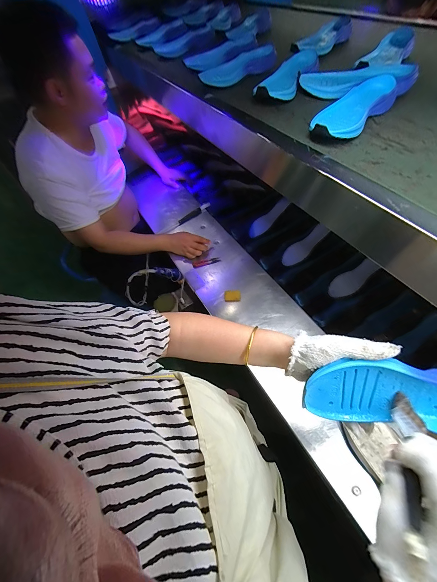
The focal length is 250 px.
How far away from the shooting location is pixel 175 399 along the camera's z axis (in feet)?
0.85

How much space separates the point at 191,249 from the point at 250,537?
2.588 ft

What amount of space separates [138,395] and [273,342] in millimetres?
188

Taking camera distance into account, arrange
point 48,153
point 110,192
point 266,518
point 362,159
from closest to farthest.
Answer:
point 266,518 → point 362,159 → point 48,153 → point 110,192

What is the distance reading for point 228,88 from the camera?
704 mm

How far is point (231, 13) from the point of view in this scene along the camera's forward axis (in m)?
1.08

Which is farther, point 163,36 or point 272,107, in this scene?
point 163,36

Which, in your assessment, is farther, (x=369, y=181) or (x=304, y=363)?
(x=369, y=181)

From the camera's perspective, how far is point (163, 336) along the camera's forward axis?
356mm

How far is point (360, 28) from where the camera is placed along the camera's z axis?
0.86 meters

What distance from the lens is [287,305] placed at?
748 millimetres

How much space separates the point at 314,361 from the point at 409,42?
88.7cm

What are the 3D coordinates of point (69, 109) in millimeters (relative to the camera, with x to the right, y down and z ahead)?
(-449, -547, 742)

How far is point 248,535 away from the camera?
0.22m

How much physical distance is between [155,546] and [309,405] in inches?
8.79

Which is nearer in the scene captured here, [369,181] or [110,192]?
[369,181]

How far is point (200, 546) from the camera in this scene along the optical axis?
17.3cm

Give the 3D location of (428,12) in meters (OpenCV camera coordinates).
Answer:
(0.922, -1.224, 1.080)

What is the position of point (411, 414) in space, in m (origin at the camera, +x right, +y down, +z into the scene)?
(0.229, 0.147, 0.292)

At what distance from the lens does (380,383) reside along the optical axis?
307 mm

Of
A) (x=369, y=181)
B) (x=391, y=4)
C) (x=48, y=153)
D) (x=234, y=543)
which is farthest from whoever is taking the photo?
(x=391, y=4)

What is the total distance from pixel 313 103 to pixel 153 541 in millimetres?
781

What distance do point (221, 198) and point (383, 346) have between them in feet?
3.40
